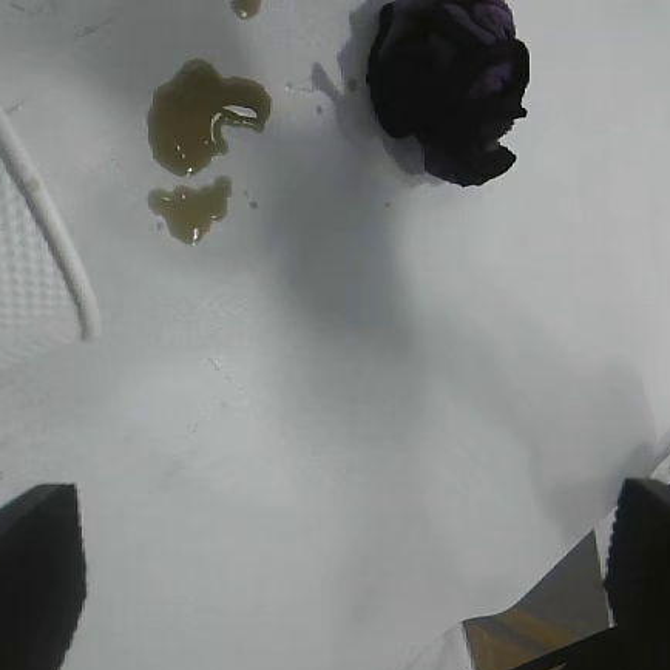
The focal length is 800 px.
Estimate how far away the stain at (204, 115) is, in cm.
26.7
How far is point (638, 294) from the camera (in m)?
0.51
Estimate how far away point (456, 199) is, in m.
0.38
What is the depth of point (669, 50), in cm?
47.1
